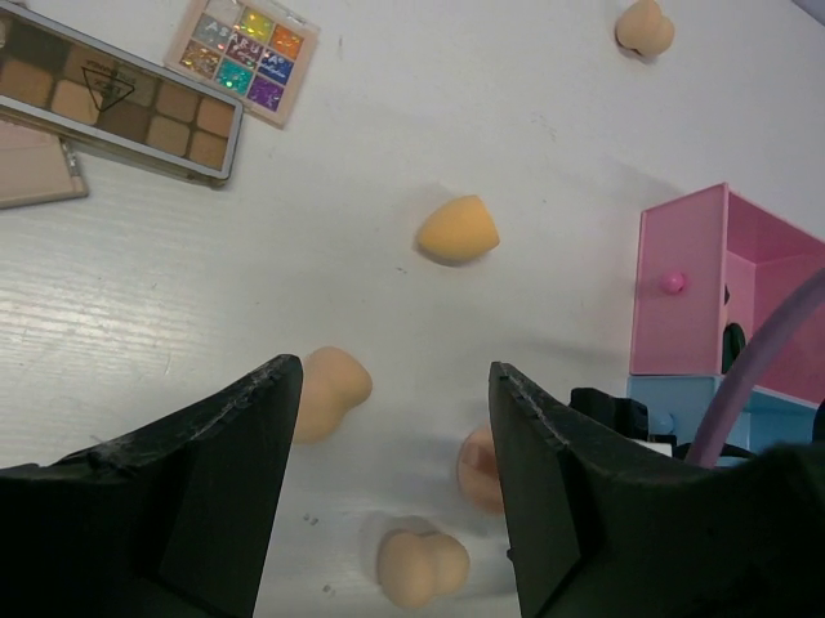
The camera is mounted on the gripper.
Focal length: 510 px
### Measure how far the palette at column 67, row 83 is from the gripper's fingertips. Measure in inches. Round it.
9 inches

